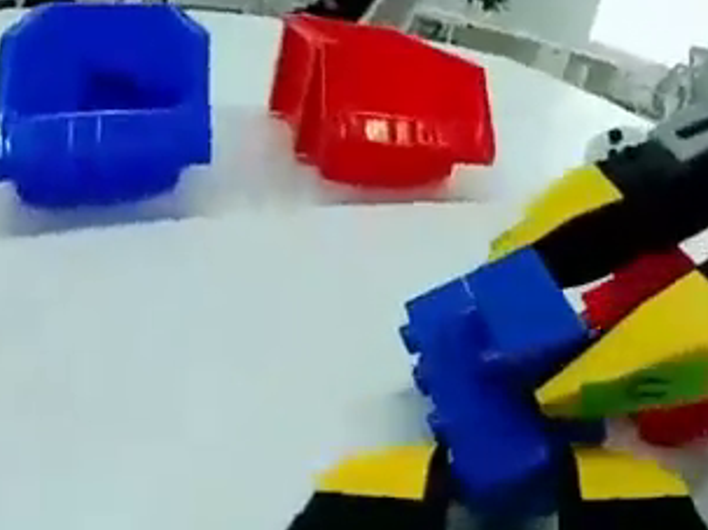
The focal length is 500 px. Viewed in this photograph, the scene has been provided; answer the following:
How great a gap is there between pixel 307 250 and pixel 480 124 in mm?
147

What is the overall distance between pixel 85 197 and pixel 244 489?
16.5cm

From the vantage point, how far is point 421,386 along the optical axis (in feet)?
0.407

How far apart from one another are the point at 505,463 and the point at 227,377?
9.1 cm

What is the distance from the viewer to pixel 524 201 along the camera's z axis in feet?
1.054

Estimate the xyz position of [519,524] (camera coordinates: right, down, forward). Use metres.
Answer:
(0.042, 0.074, 0.119)

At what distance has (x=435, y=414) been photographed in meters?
0.116

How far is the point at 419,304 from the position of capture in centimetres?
13.4

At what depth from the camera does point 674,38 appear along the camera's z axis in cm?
374.5

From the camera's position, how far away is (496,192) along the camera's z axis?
12.82 inches

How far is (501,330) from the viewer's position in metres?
0.107

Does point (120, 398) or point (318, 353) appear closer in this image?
point (120, 398)

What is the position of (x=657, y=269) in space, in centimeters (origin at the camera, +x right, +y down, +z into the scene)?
(8.9, 0.3, 12.6)

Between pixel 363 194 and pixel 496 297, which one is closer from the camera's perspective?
pixel 496 297

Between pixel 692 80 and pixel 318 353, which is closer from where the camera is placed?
pixel 318 353

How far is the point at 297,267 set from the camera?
8.36 inches

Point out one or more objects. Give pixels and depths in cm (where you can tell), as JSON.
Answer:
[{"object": "red block", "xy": [706, 416], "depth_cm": 13.4}, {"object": "red bin", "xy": [382, 103]}, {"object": "white table", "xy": [8, 367]}, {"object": "blue block", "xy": [494, 367], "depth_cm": 10.5}, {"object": "blue bin", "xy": [96, 99], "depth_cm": 30.4}]

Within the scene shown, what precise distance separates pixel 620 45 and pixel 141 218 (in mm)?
5417
